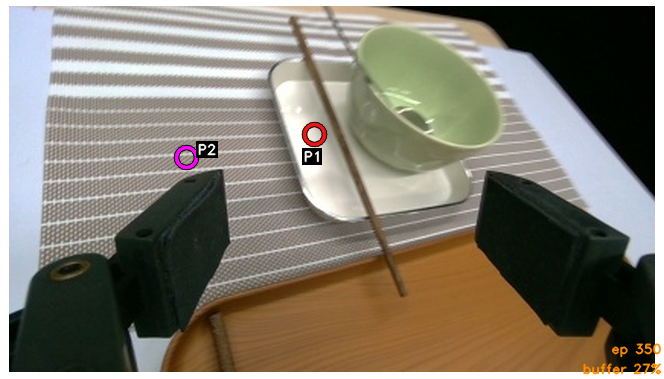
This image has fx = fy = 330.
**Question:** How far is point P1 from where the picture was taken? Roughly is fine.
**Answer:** Roughly 10 inches from the viewpoint.

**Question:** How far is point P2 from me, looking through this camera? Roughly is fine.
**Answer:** It's 8 inches away.

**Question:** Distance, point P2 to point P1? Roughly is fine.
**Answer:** About 4 inches.

